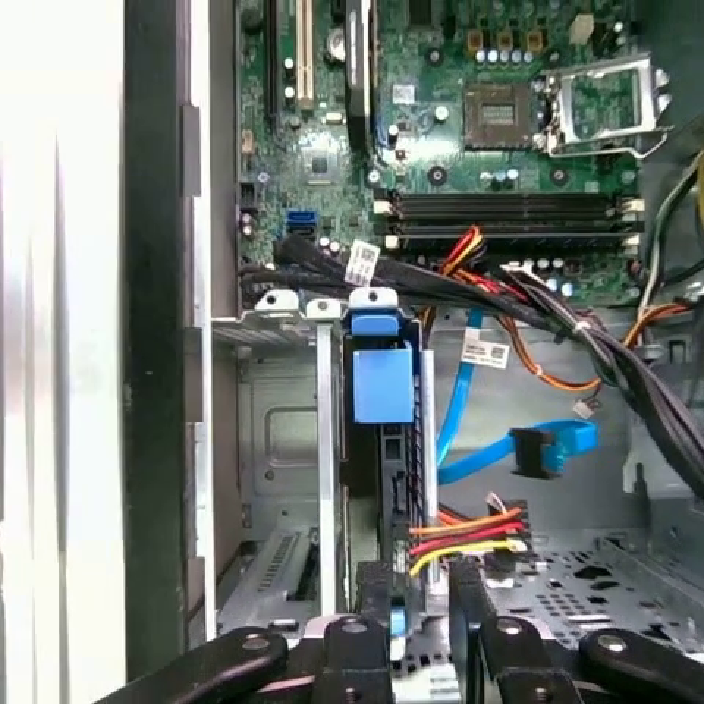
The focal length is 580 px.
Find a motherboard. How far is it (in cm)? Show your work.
Pixel: (398, 118)
Edge pixels: (241, 152), (628, 152)
Span in pixels = 628 - 241 = 387 px
Actual span: about 23.3 cm
Depth = focal length * actual span / span in pixels = 580 * 23.3 / 387 = 34.9 cm
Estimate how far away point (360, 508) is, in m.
0.209
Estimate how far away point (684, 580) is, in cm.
30.0
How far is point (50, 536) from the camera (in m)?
0.354
